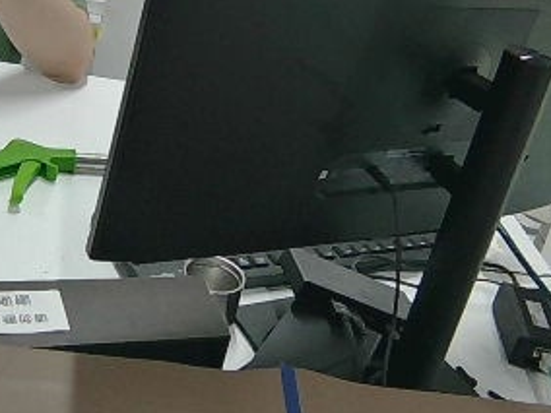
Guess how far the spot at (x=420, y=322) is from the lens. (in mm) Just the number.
738

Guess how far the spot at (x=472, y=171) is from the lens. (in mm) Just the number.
678

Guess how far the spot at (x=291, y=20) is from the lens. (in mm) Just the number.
593

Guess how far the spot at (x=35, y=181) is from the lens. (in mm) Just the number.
971

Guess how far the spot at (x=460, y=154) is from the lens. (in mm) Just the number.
776

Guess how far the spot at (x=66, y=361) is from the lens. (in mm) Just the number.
601

